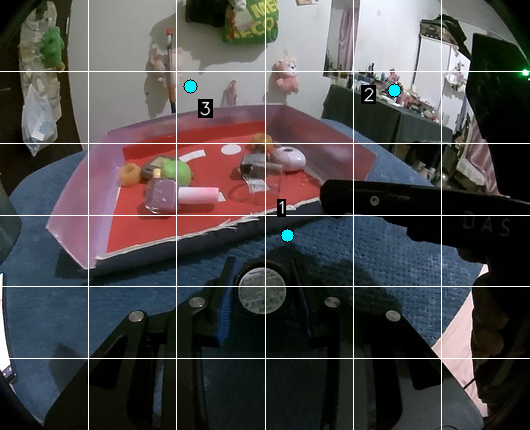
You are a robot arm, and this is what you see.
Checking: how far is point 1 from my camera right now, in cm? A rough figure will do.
about 19 centimetres
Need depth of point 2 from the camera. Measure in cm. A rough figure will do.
about 128 centimetres
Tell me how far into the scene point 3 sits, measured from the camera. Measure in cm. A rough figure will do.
about 102 centimetres
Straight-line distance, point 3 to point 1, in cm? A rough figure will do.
about 123 centimetres
